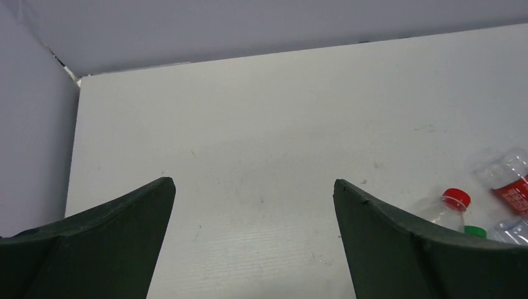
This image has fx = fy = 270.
The side offset from the fingertips to the cap seen at (457, 199) works out to 27.4 cm to the right.
The lateral move that lines the hand up with the red label is 36.1 cm to the right.
The separation between the fingertips and the bottle seen at (444, 211) measures 36.8 cm.
